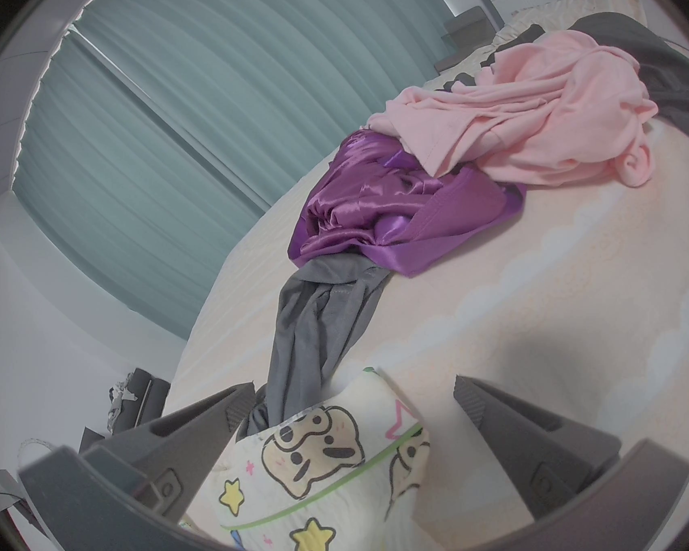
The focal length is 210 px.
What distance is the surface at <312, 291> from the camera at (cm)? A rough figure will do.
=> 17 cm.
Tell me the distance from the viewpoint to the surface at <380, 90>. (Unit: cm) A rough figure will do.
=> 97 cm.
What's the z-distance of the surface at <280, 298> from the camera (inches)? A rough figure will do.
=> 7 in.
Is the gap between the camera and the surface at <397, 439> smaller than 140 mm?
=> Yes.
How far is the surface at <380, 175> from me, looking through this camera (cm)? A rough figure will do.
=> 15 cm.
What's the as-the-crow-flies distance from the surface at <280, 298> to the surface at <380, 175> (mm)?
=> 127 mm.
